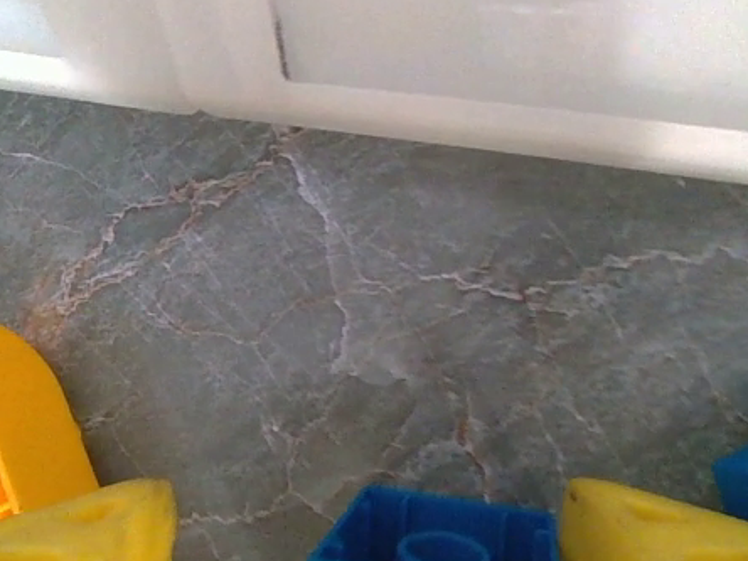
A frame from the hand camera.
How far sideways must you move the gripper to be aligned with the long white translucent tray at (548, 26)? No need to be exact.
2 cm right to line up with the long white translucent tray at (548, 26).
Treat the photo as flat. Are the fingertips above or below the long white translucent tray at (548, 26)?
The fingertips appear below the long white translucent tray at (548, 26) in the photo.
